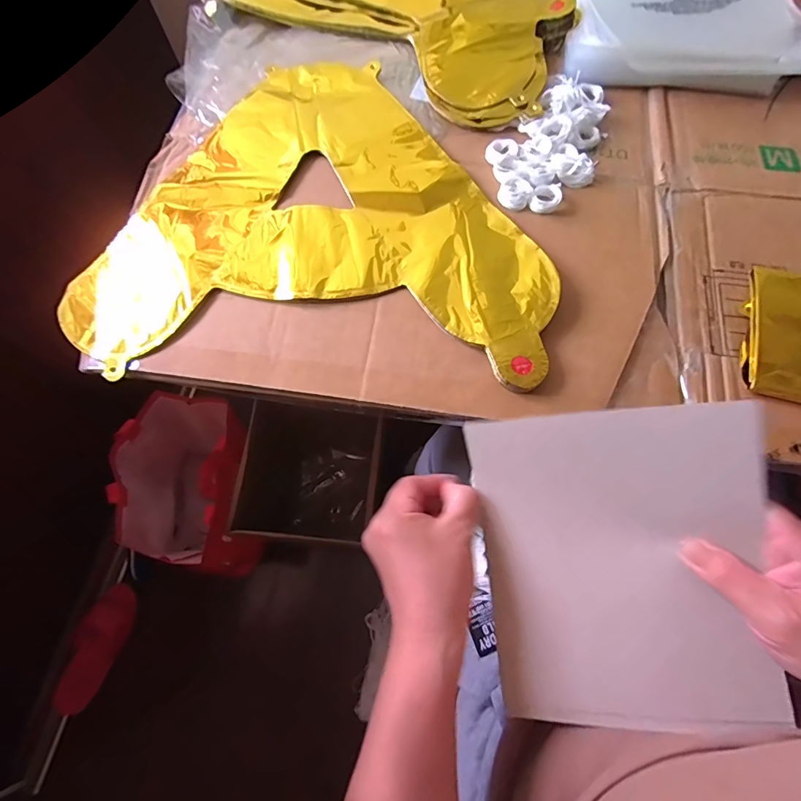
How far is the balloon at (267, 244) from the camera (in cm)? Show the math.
Edge pixels: (69, 282), (561, 295)
Actual size ~ 44.0 cm
Size in pixels = sqrt((561 - 69)**2 + (295 - 282)**2) = 492 px
Focal length ~ 440 px
Depth = focal length * actual size / size in pixels = 440 * 44.0 / 492 = 39.3 cm
